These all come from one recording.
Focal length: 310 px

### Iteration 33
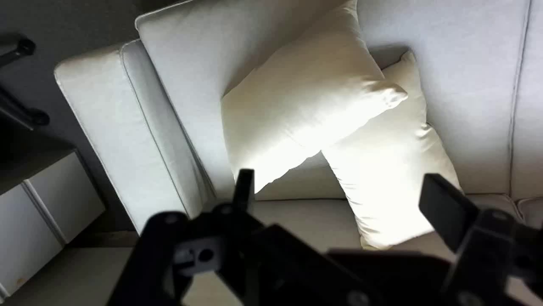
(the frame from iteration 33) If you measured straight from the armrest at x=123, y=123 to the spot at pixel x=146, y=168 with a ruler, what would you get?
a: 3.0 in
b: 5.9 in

b


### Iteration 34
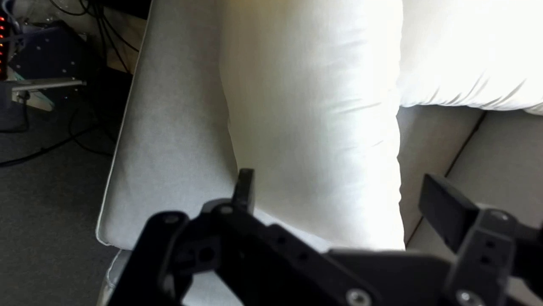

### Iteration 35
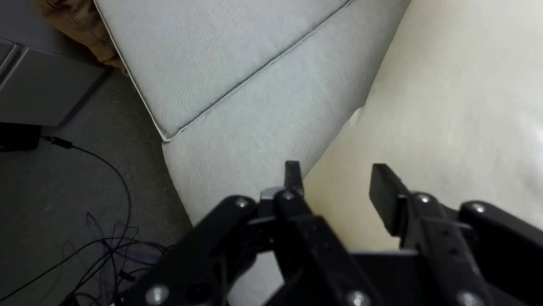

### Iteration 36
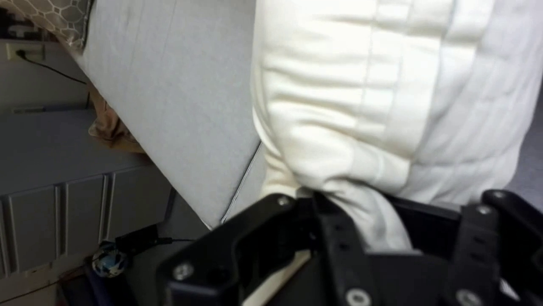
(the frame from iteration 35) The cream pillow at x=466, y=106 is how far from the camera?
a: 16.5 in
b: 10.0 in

b

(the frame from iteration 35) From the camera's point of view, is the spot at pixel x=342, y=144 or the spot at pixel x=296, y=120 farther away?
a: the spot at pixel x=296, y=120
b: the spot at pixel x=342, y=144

a

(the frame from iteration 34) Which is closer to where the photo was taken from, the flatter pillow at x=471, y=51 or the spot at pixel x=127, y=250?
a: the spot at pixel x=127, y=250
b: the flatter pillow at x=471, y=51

b

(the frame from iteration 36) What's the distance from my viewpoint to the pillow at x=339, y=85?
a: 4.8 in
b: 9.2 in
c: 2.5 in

a

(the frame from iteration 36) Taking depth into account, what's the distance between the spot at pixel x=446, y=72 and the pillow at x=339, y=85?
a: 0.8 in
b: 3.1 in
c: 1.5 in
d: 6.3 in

c

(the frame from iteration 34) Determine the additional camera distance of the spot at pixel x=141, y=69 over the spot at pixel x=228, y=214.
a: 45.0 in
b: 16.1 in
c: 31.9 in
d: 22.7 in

b

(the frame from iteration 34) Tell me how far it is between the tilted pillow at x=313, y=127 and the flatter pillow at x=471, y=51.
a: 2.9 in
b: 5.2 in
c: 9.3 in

c

